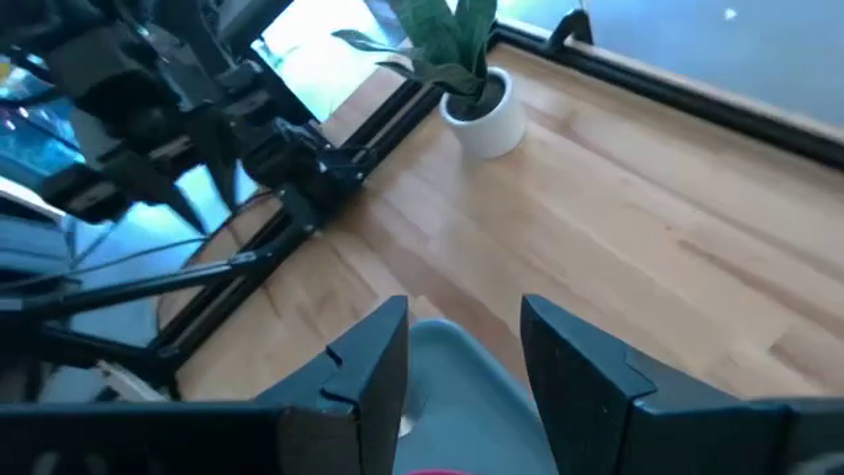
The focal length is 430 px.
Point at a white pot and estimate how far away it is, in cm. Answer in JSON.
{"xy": [491, 133], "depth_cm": 54.0}
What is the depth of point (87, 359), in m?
0.551
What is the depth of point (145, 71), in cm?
29.1
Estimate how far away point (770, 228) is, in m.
0.404
